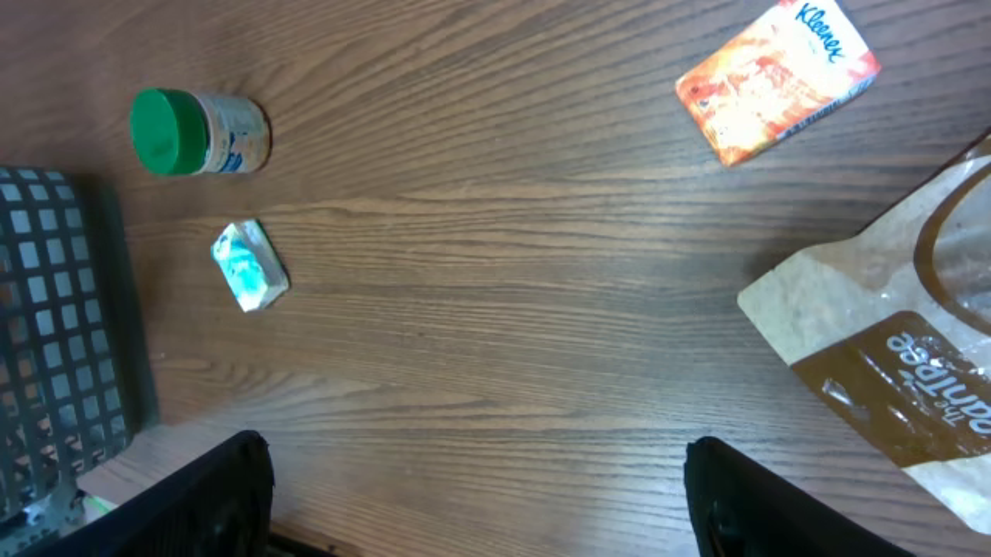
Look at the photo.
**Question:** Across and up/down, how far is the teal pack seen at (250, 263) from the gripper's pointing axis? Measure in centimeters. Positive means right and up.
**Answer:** [-22.0, -10.6]

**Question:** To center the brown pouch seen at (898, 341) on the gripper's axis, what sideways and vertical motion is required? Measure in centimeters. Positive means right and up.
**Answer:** [17.6, -4.4]

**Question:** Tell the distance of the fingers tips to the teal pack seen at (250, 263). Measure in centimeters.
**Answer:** 42.1

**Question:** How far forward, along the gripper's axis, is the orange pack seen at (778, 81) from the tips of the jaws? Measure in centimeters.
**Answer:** 18.2

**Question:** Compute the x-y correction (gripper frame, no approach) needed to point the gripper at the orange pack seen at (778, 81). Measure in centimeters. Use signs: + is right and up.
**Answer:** [13.5, 5.7]

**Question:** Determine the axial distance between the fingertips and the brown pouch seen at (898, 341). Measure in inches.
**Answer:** 4.5

